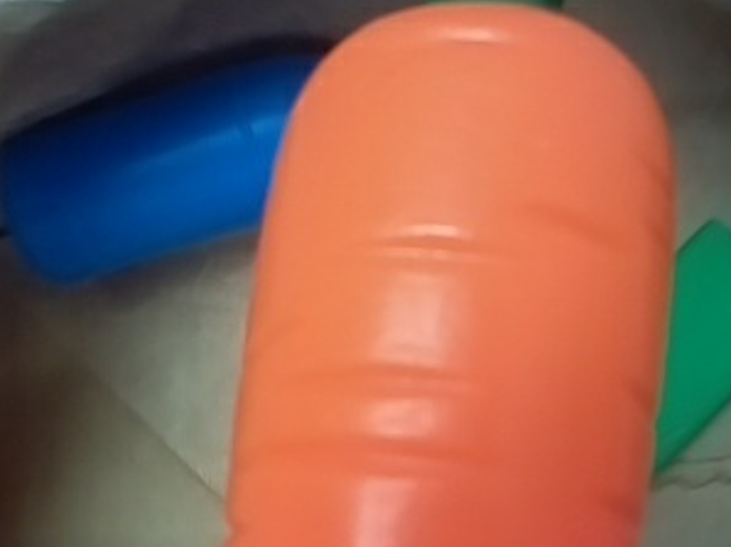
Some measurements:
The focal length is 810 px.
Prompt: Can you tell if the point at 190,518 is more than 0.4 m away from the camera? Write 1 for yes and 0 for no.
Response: 0

